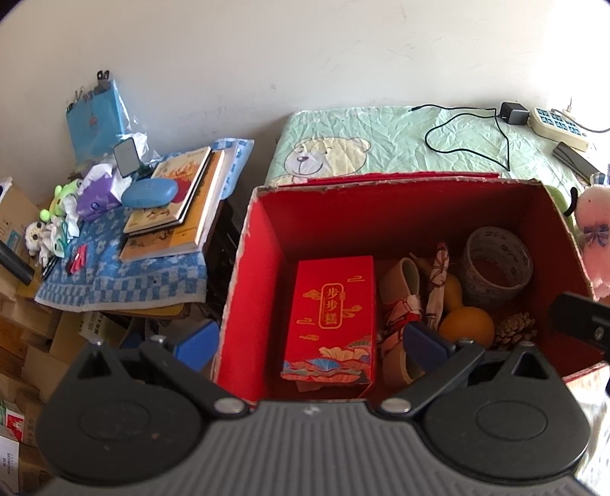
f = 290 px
real distance the red box at <262, 245> to pixel <136, 326> - 29.8 inches
depth of the red box at <262, 245> - 10.5 inches
far object the red carton at <330, 316> vs pixel <429, 431> - The red carton at <330, 316>
range to pixel <358, 209> - 10.5 inches
pixel <383, 338> distance from viewpoint - 10.3 inches
